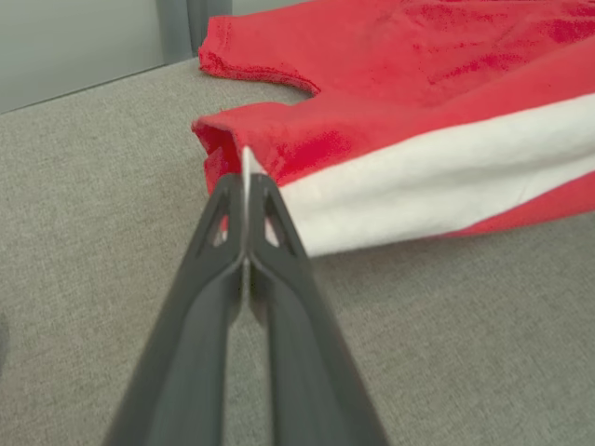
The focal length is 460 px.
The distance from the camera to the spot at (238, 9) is 61.6 centimeters.
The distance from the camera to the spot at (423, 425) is 22.9 centimeters.
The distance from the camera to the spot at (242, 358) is 21.8 centimeters.
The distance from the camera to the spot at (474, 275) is 26.5 centimeters.
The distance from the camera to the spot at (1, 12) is 44.1 centimeters.
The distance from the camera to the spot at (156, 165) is 26.3 centimeters.
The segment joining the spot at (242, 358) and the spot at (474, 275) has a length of 13.4 centimeters.
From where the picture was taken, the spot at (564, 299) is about 26.9 centimeters away.
